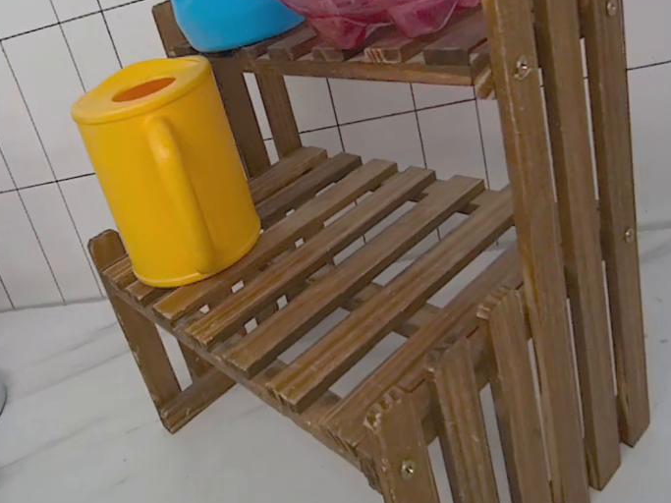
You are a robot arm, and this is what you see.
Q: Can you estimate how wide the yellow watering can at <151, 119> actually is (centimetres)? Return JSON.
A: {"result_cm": 8.7}
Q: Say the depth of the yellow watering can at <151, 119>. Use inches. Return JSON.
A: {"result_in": 15.3}
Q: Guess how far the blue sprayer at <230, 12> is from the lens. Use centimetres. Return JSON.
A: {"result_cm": 40.6}
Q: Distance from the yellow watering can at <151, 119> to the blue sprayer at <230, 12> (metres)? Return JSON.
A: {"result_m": 0.080}
